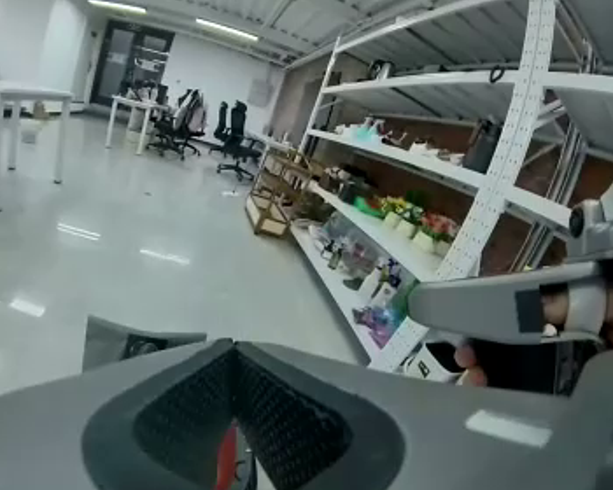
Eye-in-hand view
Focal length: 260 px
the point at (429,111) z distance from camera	1.82 metres
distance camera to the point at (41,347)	0.59 metres
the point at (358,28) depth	3.11 metres
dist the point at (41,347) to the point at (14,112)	2.00 metres
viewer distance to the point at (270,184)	2.45 metres
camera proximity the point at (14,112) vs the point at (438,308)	the point at (438,308)
